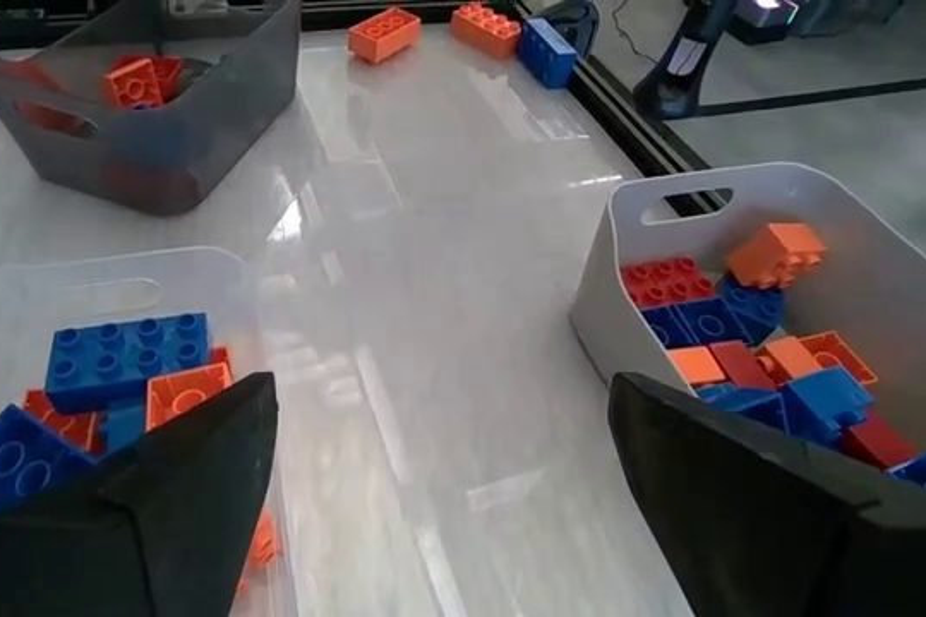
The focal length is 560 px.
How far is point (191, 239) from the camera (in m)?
0.349
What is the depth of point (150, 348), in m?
0.236
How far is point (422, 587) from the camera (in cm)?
23.1
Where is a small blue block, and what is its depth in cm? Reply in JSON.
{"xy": [547, 53], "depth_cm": 47.9}
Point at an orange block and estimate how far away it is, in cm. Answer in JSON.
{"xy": [784, 249], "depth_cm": 29.0}
